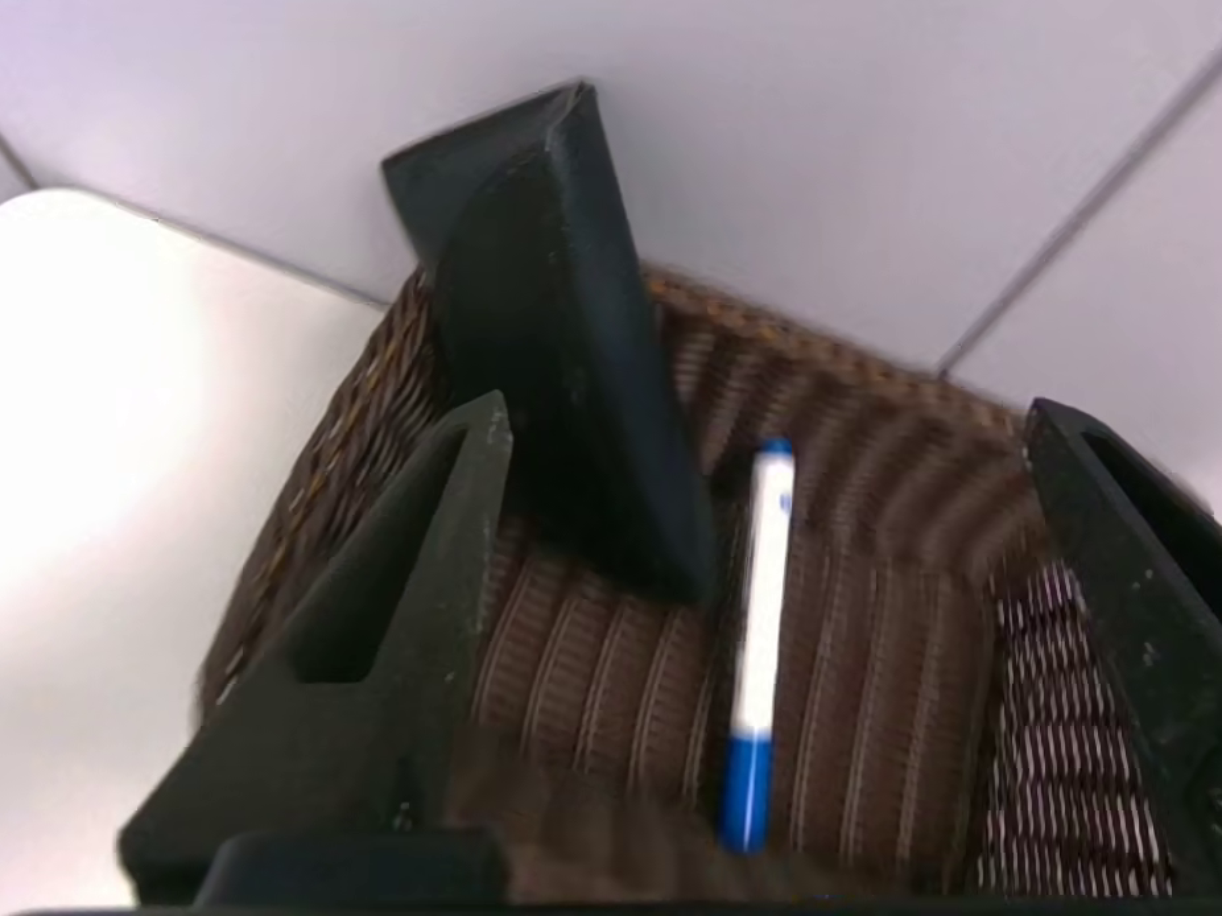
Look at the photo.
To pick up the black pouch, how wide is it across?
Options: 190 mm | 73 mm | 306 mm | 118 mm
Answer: 73 mm
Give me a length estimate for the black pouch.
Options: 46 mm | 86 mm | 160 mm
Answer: 160 mm
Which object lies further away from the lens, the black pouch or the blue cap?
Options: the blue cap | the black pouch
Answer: the blue cap
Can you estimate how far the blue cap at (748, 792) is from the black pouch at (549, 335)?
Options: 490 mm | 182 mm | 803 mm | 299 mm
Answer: 182 mm
